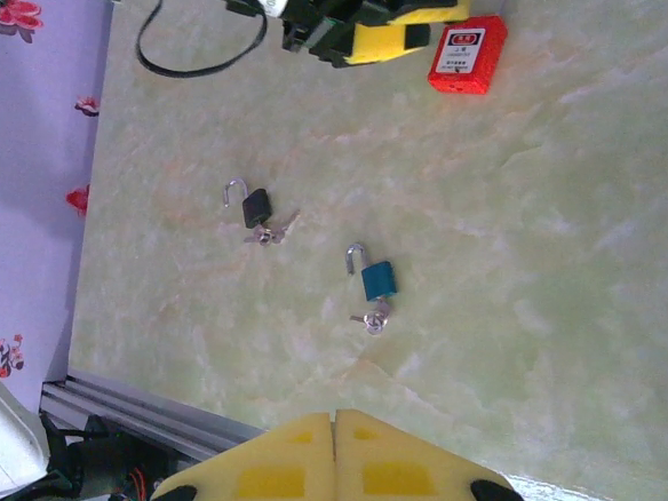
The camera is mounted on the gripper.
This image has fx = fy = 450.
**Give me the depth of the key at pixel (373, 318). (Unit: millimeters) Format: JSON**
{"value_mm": 337}

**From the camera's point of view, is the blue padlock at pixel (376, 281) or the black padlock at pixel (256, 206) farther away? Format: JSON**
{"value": "black padlock"}

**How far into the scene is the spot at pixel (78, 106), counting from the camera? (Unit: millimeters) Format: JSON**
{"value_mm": 802}

